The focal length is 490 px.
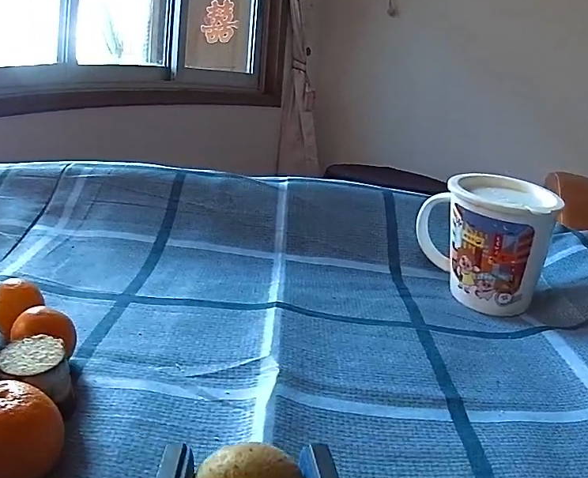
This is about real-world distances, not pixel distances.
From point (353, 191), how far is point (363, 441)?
0.997 feet

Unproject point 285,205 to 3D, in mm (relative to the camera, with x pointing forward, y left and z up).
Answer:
(460, 7, 32)

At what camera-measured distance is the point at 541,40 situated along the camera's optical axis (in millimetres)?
1997

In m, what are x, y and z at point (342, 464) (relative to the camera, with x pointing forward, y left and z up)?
(0.189, -0.022, -0.094)

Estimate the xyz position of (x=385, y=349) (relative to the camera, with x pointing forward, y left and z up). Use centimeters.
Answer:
(29.2, -5.7, -6.7)

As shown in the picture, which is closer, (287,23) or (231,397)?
(231,397)

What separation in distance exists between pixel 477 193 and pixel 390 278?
105 mm

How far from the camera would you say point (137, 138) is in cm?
170.8

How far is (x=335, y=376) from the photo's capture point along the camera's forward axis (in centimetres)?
25.4

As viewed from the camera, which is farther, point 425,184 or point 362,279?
point 425,184

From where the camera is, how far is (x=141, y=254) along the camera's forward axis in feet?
1.30

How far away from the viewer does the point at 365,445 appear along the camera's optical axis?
0.20m

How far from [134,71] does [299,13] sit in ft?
3.17

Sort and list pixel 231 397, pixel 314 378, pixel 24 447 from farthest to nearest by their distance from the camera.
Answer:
pixel 314 378 → pixel 231 397 → pixel 24 447

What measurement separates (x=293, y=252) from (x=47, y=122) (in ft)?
4.13

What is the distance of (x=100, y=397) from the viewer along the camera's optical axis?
0.692 feet

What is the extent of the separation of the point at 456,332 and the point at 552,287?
128 mm

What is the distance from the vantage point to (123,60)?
170.5 centimetres

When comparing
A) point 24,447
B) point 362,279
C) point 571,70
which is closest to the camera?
point 24,447

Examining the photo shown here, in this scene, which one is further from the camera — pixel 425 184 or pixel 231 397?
pixel 425 184

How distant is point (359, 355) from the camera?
0.922 ft

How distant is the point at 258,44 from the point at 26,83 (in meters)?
1.25

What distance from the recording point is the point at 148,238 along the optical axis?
1.369ft
